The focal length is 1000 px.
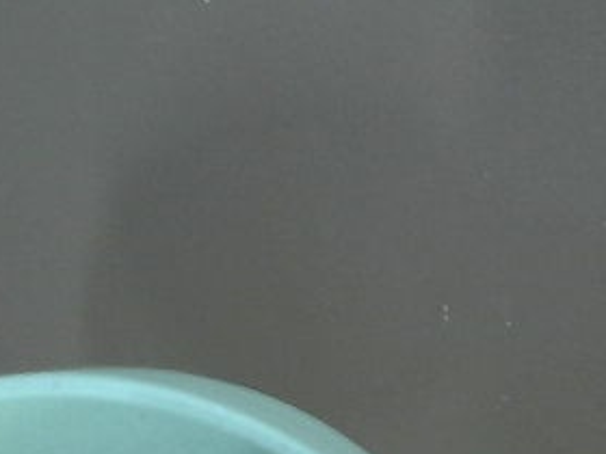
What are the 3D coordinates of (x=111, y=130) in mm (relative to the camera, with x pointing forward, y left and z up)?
(316, 57, 29)

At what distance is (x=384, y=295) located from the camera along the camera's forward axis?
0.288 meters

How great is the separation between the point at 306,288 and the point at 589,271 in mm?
82

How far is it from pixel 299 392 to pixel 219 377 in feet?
0.082

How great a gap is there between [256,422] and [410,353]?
8.4 cm

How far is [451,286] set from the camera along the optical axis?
0.925 ft

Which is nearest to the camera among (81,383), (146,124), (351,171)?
(81,383)

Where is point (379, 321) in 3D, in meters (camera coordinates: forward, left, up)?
(0.288, -0.022, -0.027)

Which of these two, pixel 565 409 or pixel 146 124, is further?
pixel 146 124

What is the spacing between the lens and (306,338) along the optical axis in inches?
11.61

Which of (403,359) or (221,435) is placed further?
(403,359)

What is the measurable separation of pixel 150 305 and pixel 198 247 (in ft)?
0.077

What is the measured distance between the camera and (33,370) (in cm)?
32.2

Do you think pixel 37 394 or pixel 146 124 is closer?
pixel 37 394

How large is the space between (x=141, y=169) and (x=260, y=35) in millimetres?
54

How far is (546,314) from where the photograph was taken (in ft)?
0.896

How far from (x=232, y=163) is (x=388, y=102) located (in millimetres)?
50

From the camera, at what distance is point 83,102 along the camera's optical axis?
319 millimetres

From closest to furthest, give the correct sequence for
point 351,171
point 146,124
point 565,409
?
1. point 565,409
2. point 351,171
3. point 146,124

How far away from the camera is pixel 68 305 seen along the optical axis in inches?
12.55

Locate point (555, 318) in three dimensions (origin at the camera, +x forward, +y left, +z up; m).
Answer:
(0.272, -0.070, -0.026)

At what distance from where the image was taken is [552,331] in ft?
0.894

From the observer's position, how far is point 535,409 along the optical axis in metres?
0.273
